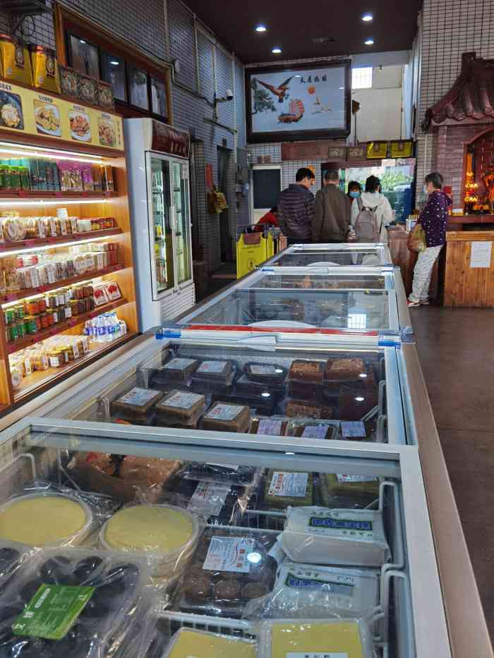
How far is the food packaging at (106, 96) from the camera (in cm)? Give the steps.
Edges: (104, 81), (106, 109)
Real span ≈ 22.9 cm
Span in pixels = √((106 − 104)² + (109 − 81)²) = 28 px
Focal length ≈ 550 px
Depth = focal length × real span ÷ span in pixels = 550 × 22.9 ÷ 28 = 449.8 cm
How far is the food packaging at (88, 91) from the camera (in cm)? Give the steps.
Edges: (77, 73), (95, 104)
Real span ≈ 27.8 cm
Span in pixels = √((95 − 77)² + (104 − 73)²) = 36 px
Depth = focal length × real span ÷ span in pixels = 550 × 27.8 ÷ 36 = 424.7 cm
